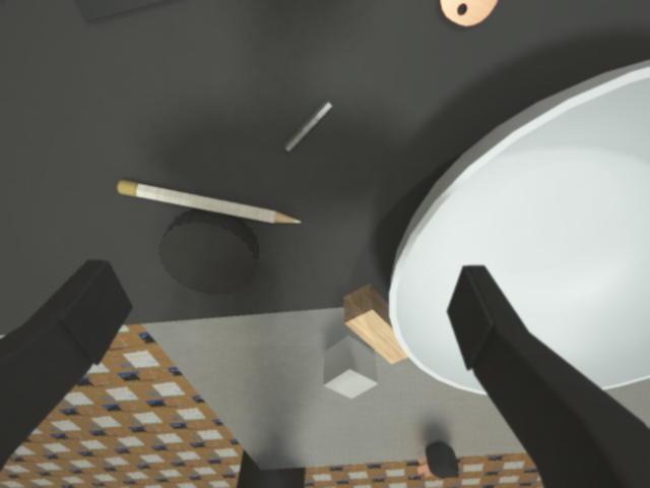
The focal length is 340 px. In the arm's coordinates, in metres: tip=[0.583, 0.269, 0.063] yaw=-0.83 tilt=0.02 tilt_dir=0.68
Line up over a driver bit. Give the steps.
Driver bit: at (309, 125)
Spot straight below the gripper: (307, 145)
Error right in the image ≈ 0.002 m
Error up in the image ≈ 0.011 m
Image right, in the arm's axes = (cos(yaw), sin(yaw)) = (cos(-0.83), sin(-0.83)) = (0.675, -0.738)
Image up, in the arm's axes = (-sin(yaw), cos(yaw)) = (0.738, 0.675)
Move = error right × image right + error up × image up = 0.002 × (0.675, -0.738) + 0.011 × (0.738, 0.675) = (0.009, 0.006) m
Goal = tip + move = (0.583, 0.269) + (0.009, 0.006) = (0.592, 0.275) m
Distance to move = √(0.009² + 0.006²) = 0.011 m
Already lined up (within 0.02 m)? 0.011 < 0.02, so yes
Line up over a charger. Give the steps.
Charger: at (439, 462)
Spot straight below the gripper: (307, 145)
Error right in the image ≈ 0.130 m
Error up in the image ≈ -0.333 m
Image right, in the arm's axes = (cos(yaw), sin(yaw)) = (cos(-0.83), sin(-0.83)) = (0.675, -0.738)
Image up, in the arm's axes = (-sin(yaw), cos(yaw)) = (0.738, 0.675)
Move = error right × image right + error up × image up = 0.130 × (0.675, -0.738) + (-0.333) × (0.738, 0.675) = (-0.158, -0.321) m
Goal = tip + move = (0.583, 0.269) + (-0.158, -0.321) = (0.425, -0.052) m
Distance to move = √((-0.158)² + (-0.321)²) = 0.358 m
Already lined up (within 0.02 m)? 0.358 ≥ 0.02, so no
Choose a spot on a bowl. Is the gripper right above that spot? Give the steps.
Bowl: at (542, 234)
Spot straight below the gripper: (307, 145)
Error right in the image ≈ 0.134 m
Error up in the image ≈ -0.049 m
Image right, in the arm's axes = (cos(yaw), sin(yaw)) = (cos(-0.83), sin(-0.83)) = (0.675, -0.738)
Image up, in the arm's axes = (-sin(yaw), cos(yaw)) = (0.738, 0.675)
Move = error right × image right + error up × image up = 0.134 × (0.675, -0.738) + (-0.049) × (0.738, 0.675) = (0.054, -0.132) m
Goal = tip + move = (0.583, 0.269) + (0.054, -0.132) = (0.637, 0.137) m
Distance to move = √(0.054² + (-0.132)²) = 0.143 m
Lined up (within 0.02 m)? 0.143 ≥ 0.02, so no
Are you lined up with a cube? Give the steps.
Cube: at (349, 367)
Spot straight below the gripper: (307, 145)
Error right in the image ≈ 0.027 m
Error up in the image ≈ -0.151 m
Image right, in the arm's axes = (cos(yaw), sin(yaw)) = (cos(-0.83), sin(-0.83)) = (0.675, -0.738)
Image up, in the arm's axes = (-sin(yaw), cos(yaw)) = (0.738, 0.675)
Move = error right × image right + error up × image up = 0.027 × (0.675, -0.738) + (-0.151) × (0.738, 0.675) = (-0.093, -0.122) m
Goal = tip + move = (0.583, 0.269) + (-0.093, -0.122) = (0.490, 0.147) m
Distance to move = √((-0.093)² + (-0.122)²) = 0.153 m
Lined up (within 0.02 m)? 0.153 ≥ 0.02, so no
